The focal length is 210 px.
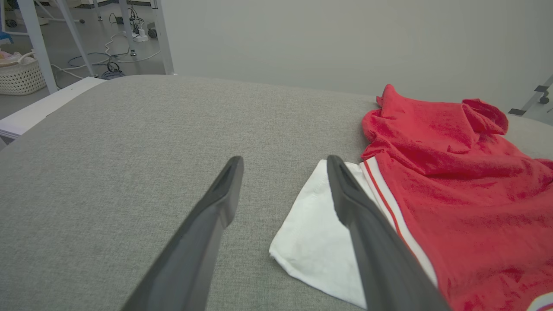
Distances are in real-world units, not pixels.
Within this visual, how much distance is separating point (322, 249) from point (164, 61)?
69.7cm

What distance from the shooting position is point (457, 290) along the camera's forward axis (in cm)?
15.7

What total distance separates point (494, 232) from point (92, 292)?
33.5cm

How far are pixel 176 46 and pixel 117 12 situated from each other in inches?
90.36

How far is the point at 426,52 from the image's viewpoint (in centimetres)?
58.1

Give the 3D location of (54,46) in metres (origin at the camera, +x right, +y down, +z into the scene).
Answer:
(-1.498, -0.695, 1.339)

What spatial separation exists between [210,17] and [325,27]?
1.004 feet

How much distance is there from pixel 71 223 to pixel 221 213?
0.19 meters

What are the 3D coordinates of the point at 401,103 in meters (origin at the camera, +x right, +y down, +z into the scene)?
(0.206, -0.074, 0.344)

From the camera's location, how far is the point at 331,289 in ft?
0.52

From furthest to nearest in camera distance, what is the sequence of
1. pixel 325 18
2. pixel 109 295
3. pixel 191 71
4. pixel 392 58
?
pixel 191 71, pixel 392 58, pixel 325 18, pixel 109 295

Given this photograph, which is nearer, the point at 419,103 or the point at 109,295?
the point at 109,295

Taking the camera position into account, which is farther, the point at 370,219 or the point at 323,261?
the point at 323,261

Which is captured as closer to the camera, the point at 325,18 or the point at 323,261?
the point at 323,261

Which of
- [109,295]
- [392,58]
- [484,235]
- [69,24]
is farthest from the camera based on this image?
[69,24]

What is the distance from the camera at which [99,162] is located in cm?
22.4

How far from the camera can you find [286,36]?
0.57m

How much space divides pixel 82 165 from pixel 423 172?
0.38 m

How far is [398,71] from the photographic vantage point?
2.040ft

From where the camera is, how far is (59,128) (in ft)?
0.87

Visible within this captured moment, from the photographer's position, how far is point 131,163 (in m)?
0.22

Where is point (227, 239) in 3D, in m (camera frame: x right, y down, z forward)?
(-0.041, 0.077, 0.178)

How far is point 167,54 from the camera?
627 millimetres
